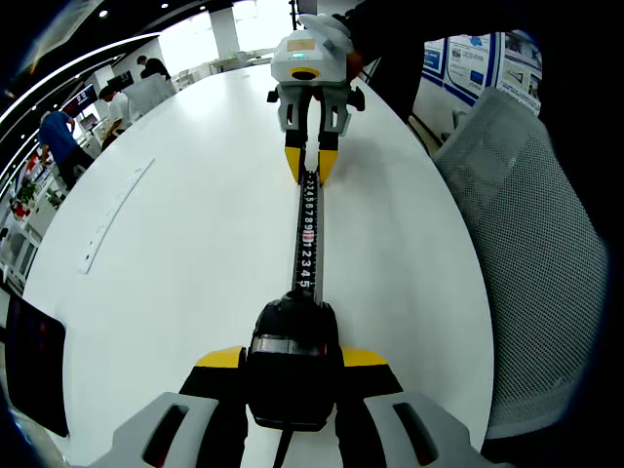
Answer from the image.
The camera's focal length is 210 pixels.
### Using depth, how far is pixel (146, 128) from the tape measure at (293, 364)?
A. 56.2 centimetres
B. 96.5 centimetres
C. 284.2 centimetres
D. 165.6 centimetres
B

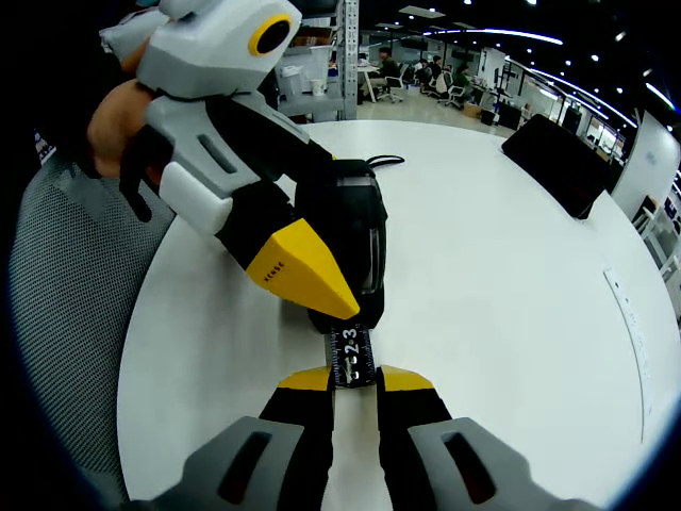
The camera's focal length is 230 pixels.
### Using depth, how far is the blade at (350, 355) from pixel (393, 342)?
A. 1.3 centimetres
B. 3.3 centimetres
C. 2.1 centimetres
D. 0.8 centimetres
B

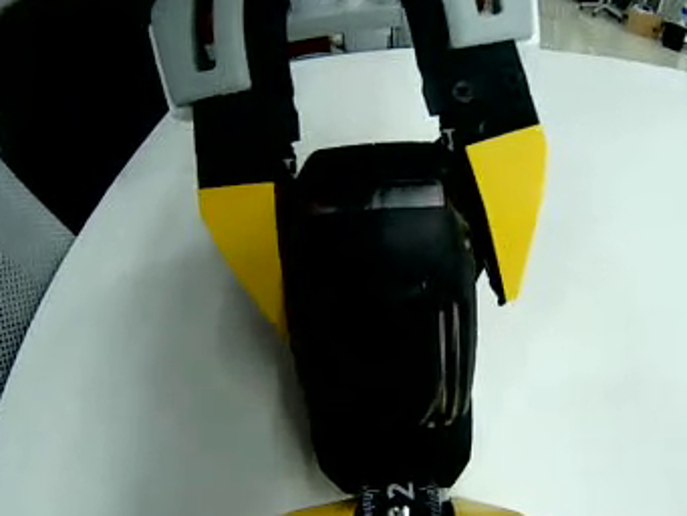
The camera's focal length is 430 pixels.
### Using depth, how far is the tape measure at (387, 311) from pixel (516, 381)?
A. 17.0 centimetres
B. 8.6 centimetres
B

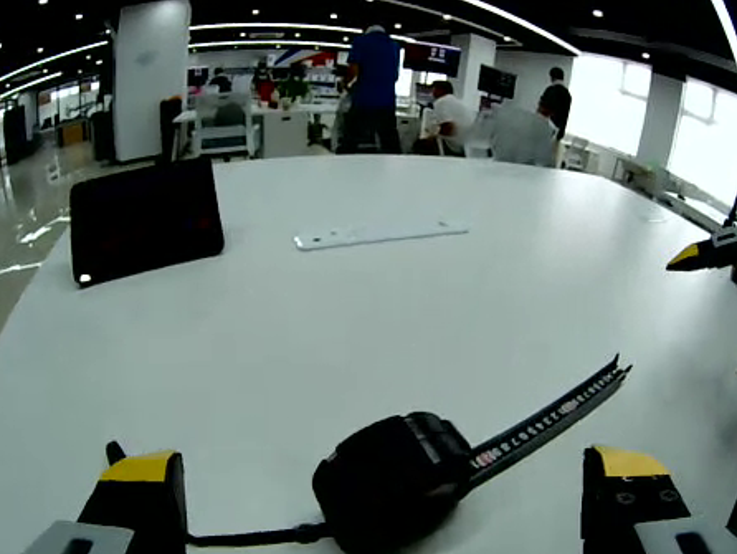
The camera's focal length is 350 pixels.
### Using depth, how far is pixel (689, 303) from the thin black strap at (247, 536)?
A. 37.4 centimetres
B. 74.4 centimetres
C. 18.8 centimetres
B

